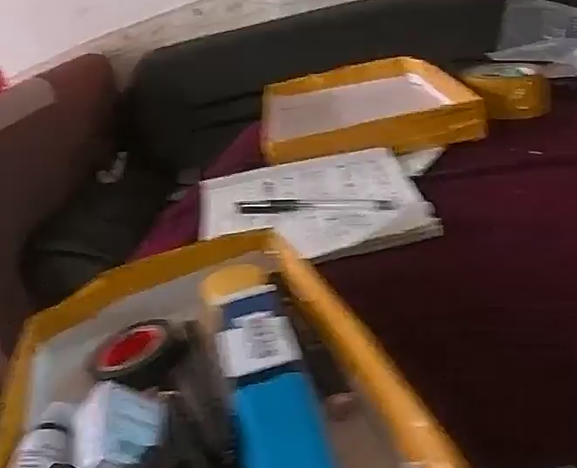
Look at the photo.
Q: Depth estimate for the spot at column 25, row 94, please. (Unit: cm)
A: 140.3 cm.
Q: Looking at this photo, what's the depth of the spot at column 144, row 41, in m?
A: 1.824 m.
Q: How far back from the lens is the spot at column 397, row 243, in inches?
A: 15.5 in.
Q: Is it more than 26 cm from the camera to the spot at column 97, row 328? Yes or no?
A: Yes.
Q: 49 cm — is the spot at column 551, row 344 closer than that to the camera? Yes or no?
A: Yes.
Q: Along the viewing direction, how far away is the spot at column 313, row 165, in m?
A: 0.531 m.
